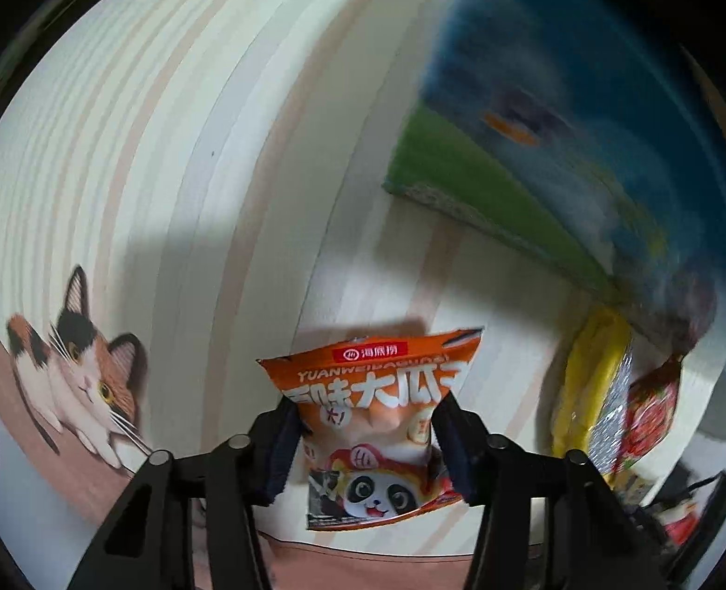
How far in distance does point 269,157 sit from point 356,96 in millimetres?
58

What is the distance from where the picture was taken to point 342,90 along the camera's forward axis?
0.420ft

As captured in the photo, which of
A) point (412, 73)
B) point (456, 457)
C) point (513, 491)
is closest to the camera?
point (513, 491)

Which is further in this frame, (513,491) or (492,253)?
(492,253)

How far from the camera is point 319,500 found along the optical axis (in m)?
0.086

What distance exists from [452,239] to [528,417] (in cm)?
12.5

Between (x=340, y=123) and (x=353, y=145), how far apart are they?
15mm

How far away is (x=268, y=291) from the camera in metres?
0.139

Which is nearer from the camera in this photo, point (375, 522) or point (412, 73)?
point (375, 522)

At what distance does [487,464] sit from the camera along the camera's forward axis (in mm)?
63

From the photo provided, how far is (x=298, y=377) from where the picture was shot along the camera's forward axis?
9.5 centimetres

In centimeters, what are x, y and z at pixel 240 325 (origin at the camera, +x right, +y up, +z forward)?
(-6.5, -1.5, 14.0)

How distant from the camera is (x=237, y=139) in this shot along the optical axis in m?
0.129

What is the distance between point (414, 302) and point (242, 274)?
8.9 centimetres

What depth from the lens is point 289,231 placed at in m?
0.137

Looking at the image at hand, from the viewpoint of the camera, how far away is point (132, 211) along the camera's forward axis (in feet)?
0.424

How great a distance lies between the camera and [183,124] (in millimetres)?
125

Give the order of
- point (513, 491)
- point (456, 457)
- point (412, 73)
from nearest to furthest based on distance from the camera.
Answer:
point (513, 491) → point (456, 457) → point (412, 73)

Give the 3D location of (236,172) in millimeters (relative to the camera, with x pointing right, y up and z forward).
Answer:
(-67, 66, 131)

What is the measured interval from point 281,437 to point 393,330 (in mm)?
81

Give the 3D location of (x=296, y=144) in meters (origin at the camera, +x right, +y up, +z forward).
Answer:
(-0.034, 0.079, 0.131)

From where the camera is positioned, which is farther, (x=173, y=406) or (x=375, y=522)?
(x=173, y=406)
